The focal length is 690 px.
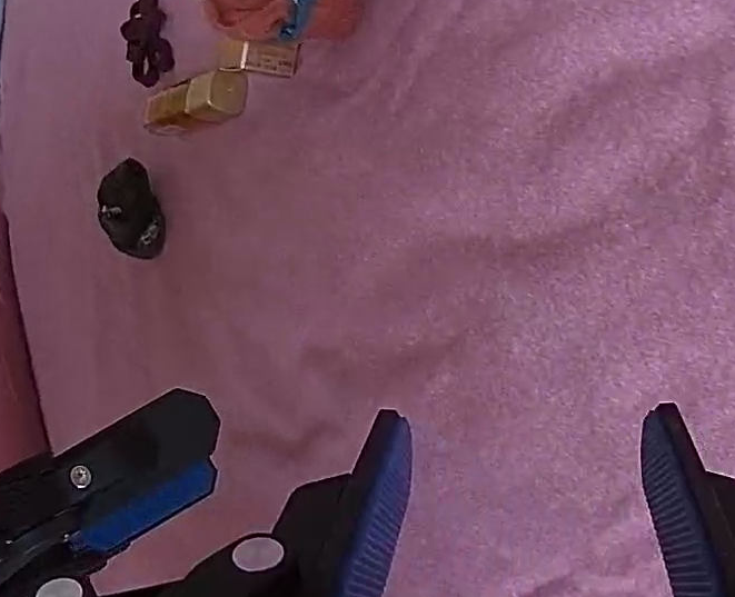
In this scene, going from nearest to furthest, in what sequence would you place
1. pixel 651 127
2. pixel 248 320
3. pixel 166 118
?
pixel 651 127 < pixel 248 320 < pixel 166 118

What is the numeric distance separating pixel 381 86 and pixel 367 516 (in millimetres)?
268

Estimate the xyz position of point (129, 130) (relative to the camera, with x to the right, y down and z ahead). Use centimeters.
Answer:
(-21.9, -14.4, 57.6)

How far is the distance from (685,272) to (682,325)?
1.8 centimetres

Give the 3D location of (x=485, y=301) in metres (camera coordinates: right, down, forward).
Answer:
(0.049, 0.001, 0.281)

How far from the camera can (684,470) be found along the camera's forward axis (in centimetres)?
9.5

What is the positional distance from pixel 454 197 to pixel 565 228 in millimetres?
59

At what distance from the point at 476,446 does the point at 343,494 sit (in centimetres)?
19.1

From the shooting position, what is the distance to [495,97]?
27.5 centimetres

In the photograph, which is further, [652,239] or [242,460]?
[242,460]

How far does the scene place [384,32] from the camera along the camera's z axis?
328 mm

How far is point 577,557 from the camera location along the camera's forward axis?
24.6cm

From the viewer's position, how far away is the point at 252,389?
1.393 ft

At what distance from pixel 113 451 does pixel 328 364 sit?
0.705 ft

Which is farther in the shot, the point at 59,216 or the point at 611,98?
the point at 59,216

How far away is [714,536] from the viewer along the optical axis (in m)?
0.079

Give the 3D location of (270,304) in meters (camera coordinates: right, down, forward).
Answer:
(-0.058, 0.004, 0.408)

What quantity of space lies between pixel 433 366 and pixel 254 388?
0.522 ft

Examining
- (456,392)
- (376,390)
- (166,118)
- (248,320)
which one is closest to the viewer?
(456,392)

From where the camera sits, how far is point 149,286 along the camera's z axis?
1.778ft

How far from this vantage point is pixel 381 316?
1.087 feet

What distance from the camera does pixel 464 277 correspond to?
0.291 meters

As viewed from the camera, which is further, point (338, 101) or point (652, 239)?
point (338, 101)
